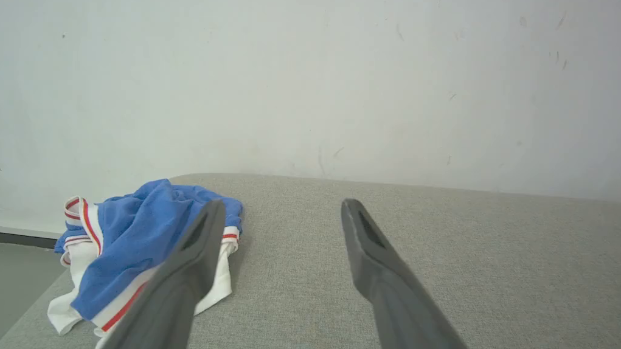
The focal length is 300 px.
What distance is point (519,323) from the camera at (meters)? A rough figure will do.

0.26

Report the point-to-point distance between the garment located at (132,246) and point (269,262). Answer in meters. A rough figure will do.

0.13

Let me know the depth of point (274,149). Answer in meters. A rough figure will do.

0.64

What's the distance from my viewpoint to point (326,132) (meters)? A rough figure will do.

0.61

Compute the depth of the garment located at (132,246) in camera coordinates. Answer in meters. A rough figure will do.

0.26

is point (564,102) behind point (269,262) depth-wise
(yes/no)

yes

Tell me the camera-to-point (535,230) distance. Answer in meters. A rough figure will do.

0.39

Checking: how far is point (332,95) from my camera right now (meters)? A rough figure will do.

0.57

